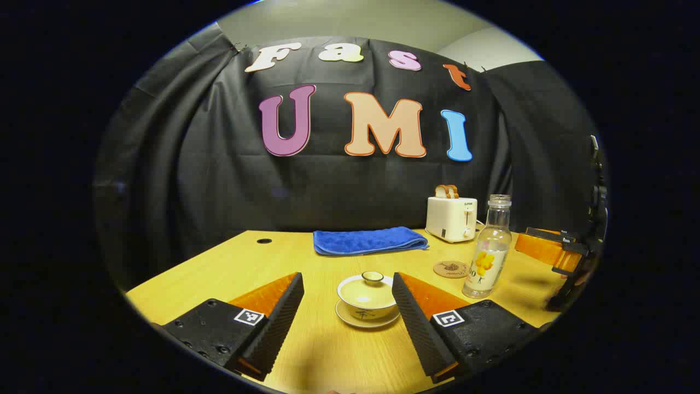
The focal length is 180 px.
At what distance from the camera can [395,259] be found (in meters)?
0.401

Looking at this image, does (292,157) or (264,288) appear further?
(292,157)

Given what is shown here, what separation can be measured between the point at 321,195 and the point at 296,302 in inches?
21.99

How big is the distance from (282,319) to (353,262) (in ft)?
1.080

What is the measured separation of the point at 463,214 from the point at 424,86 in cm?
68.8

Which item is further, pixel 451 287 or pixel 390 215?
pixel 390 215

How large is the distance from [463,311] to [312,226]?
0.644 metres

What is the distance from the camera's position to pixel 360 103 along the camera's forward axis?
0.597 meters

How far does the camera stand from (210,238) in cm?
55.0

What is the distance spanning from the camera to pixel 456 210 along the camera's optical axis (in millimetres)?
468

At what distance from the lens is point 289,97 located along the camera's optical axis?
54.3 centimetres

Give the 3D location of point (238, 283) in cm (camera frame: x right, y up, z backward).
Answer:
(-20.3, -17.4, -24.1)

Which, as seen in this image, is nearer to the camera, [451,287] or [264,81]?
[451,287]

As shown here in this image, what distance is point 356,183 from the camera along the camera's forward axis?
0.653 meters

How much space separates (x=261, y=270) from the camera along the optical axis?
0.316 meters

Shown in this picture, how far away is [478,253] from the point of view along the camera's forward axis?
0.642 ft

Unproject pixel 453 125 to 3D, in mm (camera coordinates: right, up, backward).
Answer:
(485, 397, -637)

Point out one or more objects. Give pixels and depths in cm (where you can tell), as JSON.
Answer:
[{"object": "round brown coaster", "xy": [451, 268], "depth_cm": 30.6}, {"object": "uncapped clear water bottle", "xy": [488, 248]}, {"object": "folded blue towel", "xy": [369, 241], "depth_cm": 48.9}, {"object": "white toaster", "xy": [451, 218], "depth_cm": 47.8}, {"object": "pale lidded teacup", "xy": [367, 296], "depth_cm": 16.7}, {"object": "tabletop", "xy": [306, 361]}]
